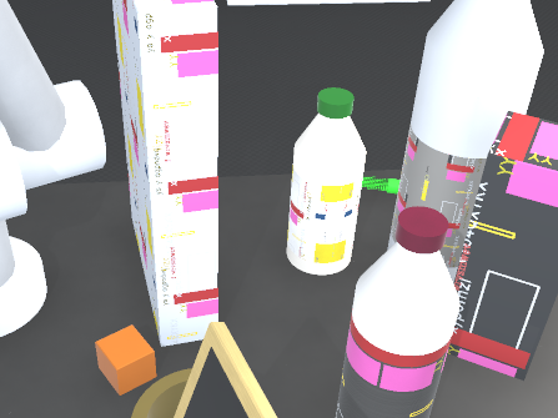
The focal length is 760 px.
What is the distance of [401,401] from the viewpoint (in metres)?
0.508

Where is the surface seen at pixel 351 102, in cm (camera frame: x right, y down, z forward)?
(5.9, -8.8, 63.3)

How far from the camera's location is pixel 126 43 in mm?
556

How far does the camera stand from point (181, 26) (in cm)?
47.0

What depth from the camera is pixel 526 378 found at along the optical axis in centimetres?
63.0

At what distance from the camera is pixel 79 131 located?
2.138ft

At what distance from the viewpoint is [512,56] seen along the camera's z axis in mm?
559

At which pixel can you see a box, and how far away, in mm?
(523, 237), 554 mm

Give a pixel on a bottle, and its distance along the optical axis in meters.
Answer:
[326,187], 0.657 meters

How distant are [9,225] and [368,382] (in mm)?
425

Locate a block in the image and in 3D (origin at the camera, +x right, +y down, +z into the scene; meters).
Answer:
(126, 359), at (-0.118, 0.117, 0.581)

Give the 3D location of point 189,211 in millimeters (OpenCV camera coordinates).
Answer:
(-67, 2, 557)

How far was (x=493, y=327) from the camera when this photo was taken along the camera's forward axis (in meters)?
0.610

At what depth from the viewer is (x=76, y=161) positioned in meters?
0.664
